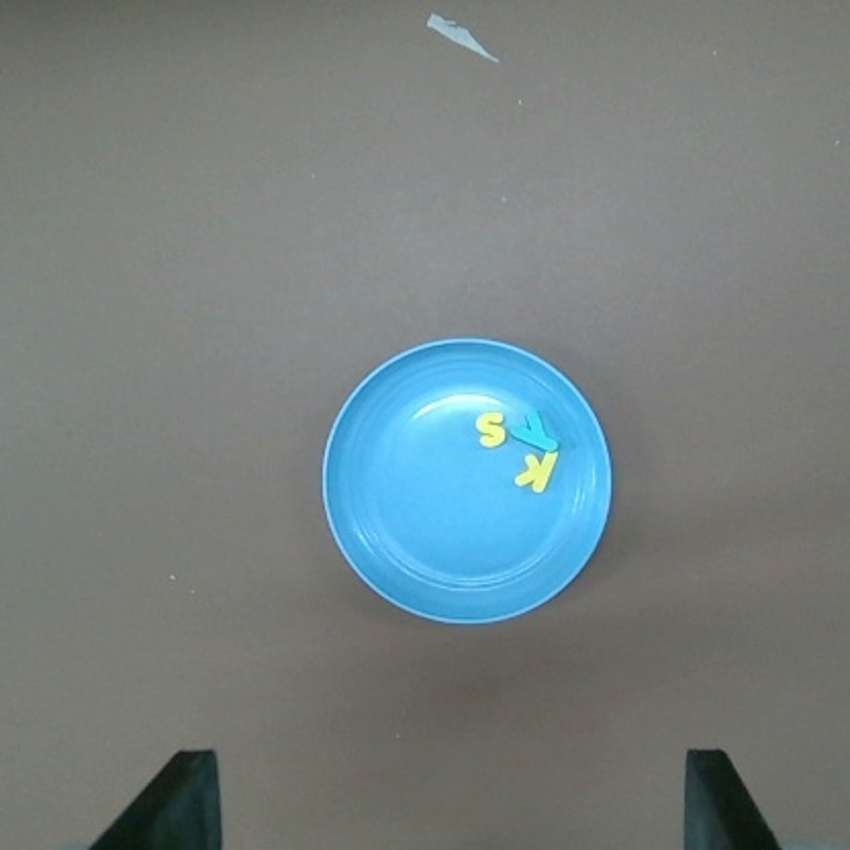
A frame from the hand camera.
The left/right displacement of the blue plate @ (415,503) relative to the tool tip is 5.3 centimeters to the left.
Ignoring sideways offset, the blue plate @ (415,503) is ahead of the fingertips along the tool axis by 39.8 centimeters.
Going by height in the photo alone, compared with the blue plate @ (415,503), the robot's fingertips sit lower.
